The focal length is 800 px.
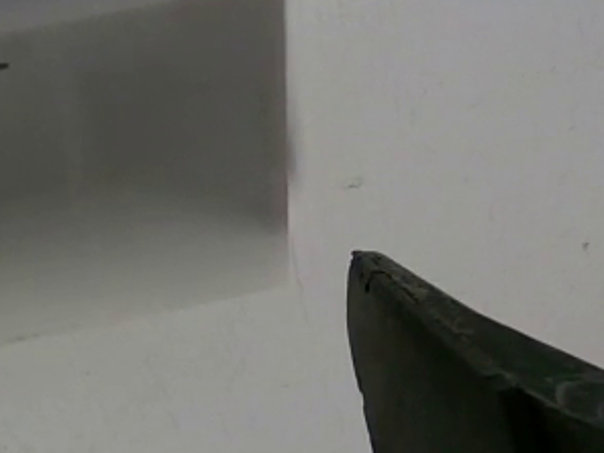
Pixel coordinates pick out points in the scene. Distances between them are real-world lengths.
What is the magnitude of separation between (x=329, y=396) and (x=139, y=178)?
118 mm

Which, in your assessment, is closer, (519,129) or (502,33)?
(502,33)

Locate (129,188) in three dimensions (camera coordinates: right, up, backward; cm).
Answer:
(-3.2, 0.7, -14.6)

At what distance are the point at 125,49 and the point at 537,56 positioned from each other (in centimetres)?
8.6

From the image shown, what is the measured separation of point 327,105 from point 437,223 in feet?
0.167

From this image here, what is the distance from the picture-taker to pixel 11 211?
0.141 m

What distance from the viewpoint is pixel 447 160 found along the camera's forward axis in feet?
0.598

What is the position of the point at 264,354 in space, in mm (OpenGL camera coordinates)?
(-11, -33, -216)

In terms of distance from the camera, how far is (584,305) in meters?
0.243

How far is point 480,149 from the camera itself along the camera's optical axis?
18.3cm

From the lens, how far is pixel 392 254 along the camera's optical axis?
0.200 m

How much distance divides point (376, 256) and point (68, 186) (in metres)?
0.056

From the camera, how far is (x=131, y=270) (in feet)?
0.531

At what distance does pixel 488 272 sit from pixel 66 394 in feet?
0.372

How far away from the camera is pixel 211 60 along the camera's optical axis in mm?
131

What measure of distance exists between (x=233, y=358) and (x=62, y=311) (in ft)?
0.202

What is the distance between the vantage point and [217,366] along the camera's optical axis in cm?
21.4

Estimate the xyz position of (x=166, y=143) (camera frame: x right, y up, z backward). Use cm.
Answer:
(-2.4, 1.5, -14.1)

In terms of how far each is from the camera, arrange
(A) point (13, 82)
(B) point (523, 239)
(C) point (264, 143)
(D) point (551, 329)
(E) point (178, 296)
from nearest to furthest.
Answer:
(A) point (13, 82)
(C) point (264, 143)
(E) point (178, 296)
(B) point (523, 239)
(D) point (551, 329)

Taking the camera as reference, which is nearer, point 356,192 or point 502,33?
point 502,33

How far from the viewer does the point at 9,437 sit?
0.693 ft

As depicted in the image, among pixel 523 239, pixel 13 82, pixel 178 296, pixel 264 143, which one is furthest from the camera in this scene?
pixel 523 239

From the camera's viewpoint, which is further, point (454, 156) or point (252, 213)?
point (454, 156)
